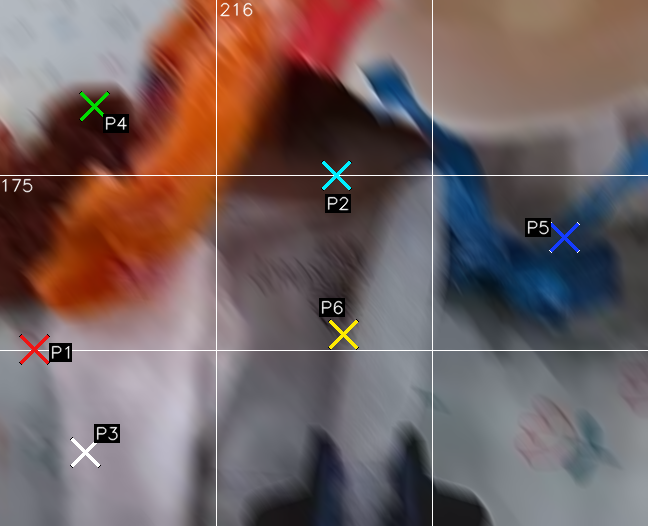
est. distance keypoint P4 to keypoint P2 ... 9.1 cm.
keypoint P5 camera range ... 12.6 cm.
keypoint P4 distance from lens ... 18.0 cm.
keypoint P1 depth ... 17.5 cm.
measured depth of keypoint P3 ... 13.1 cm.
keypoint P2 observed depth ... 17.1 cm.
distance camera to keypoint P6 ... 14.7 cm.
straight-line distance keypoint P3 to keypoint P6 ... 7.7 cm.
